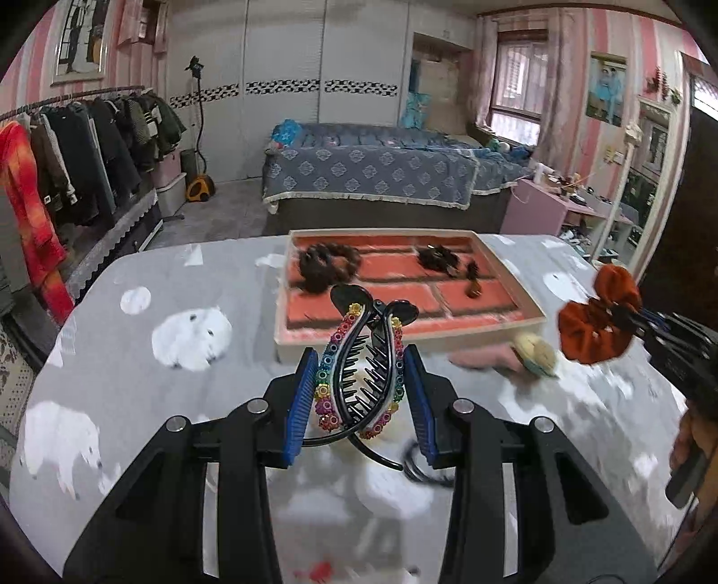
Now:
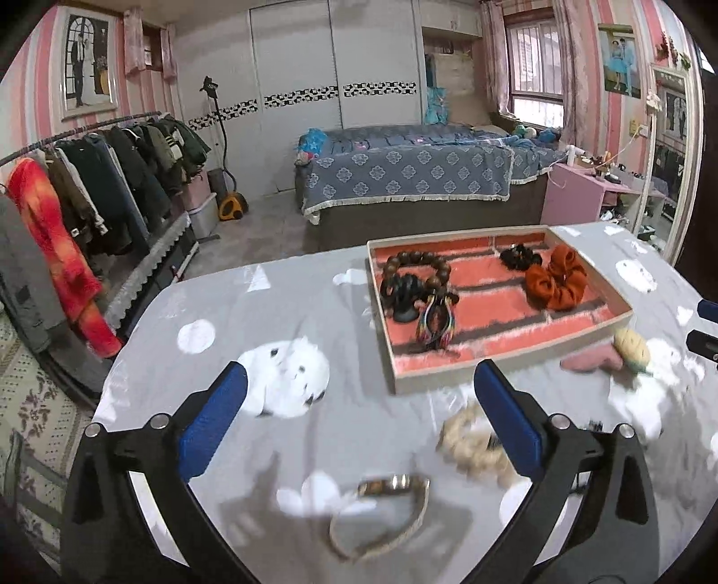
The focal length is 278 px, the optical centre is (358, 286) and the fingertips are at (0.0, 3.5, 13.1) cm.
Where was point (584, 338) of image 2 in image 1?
[481, 336]
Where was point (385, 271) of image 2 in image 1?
[301, 258]
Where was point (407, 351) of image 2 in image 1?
[301, 326]
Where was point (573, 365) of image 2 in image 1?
[461, 360]
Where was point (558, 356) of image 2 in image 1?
[448, 351]
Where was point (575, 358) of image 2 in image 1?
[466, 354]
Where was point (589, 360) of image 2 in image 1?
[480, 357]
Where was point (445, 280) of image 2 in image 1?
[353, 270]
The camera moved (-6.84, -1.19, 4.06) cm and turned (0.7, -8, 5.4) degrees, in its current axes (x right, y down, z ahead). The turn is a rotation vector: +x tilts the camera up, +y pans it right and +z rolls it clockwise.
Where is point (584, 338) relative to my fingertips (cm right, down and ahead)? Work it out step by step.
In image 1: (481, 336)
Lens distortion: too large to triangulate
Depth by eye ≈ 22.2 cm
Right of the camera ≈ 24.4 cm
Down from the camera ≈ 5.6 cm
Offset = (right, down, depth) − fingertips = (24.4, 5.6, 22.2) − (0.0, 3.5, 13.1) = (24.4, 2.1, 9.1) cm
Between the fingers? no
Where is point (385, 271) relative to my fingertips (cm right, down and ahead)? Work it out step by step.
In image 1: (301, 258)
Lens distortion: small
Without the rotation = (301, 258) rotated by (-0.7, 8, -5.4) degrees = (338, 265)
Disparity in x = 338 − 385 = -47 px
Pixels from centre = 338 − 358 = -20 px
Depth = (focal length × move right − pixels from centre × move ahead) ÷ disparity = (278 × (-6.84) − (-20) × 4.06) ÷ (-47) = (-1901.52 − (-81.2)) ÷ (-47) = -1820.32 ÷ (-47) = 38.7 cm
Right of the camera = (x − centre x) × depth ÷ focal length = (385 − 358) × 38.7 ÷ 278 = 3.8 cm
Down from the camera = (y − centre y) × depth ÷ focal length = (271 − 286) × 38.7 ÷ 278 = -2.1 cm
Offset = (right, down, depth) − fingertips = (3.8, -2.1, 38.7) − (0.0, 3.5, 13.1) = (3.8, -5.6, 25.6) cm
Between the fingers? no
